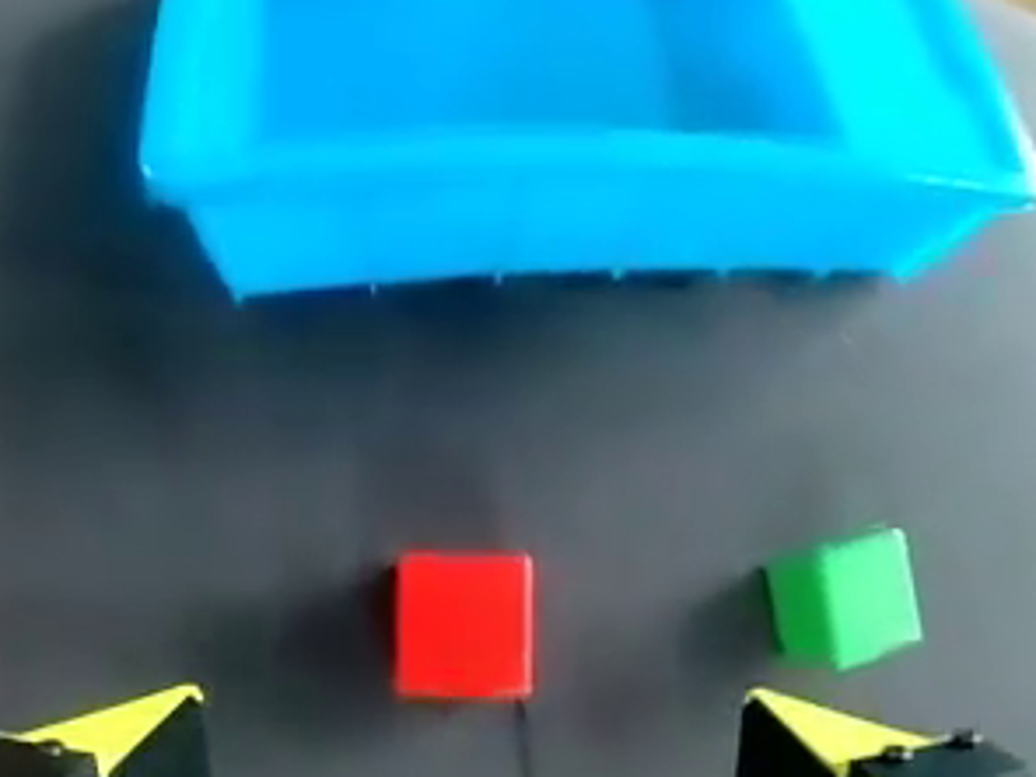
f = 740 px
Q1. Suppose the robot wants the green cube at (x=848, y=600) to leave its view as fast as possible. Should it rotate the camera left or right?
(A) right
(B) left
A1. B

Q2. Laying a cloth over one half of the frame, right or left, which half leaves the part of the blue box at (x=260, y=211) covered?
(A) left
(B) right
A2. A

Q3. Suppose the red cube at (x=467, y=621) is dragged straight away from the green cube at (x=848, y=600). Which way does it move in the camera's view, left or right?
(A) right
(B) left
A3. B

